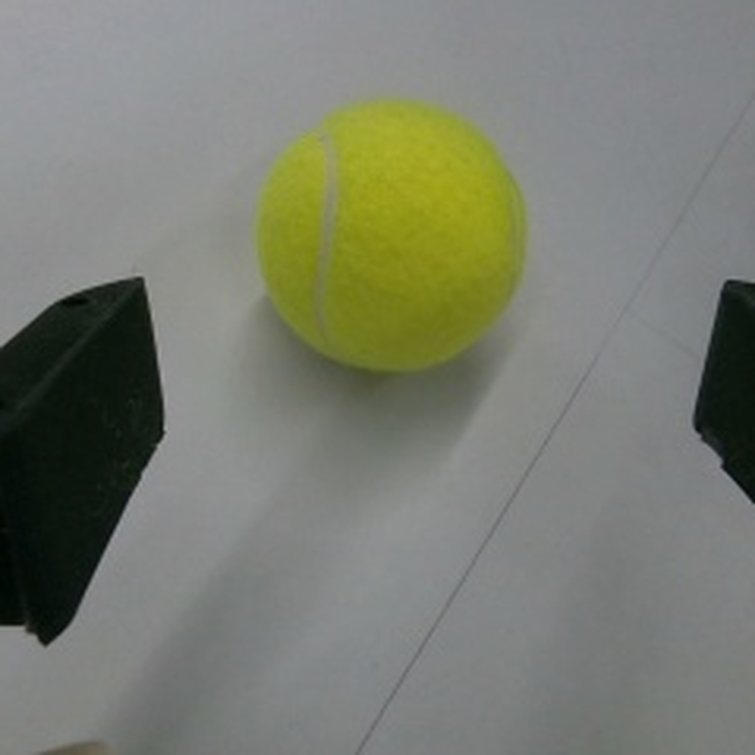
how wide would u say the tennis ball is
Something like 6.3cm.
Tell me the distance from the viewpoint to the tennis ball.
The camera is 14.3cm from the tennis ball.
